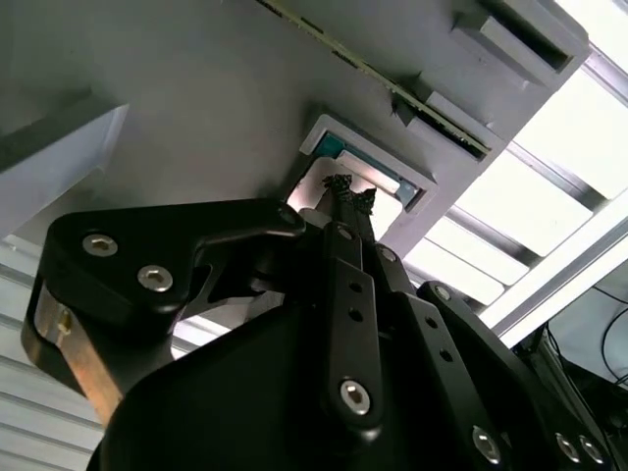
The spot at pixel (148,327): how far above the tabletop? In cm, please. 11.0
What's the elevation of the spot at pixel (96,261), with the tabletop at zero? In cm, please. 10.2
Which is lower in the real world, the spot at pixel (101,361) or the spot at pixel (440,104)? spot at pixel (440,104)
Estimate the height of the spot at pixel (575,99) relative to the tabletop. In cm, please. 0.0
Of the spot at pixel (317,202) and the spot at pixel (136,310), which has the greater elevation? spot at pixel (136,310)
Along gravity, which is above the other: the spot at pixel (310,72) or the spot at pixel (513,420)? spot at pixel (513,420)
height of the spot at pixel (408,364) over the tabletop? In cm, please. 10.5
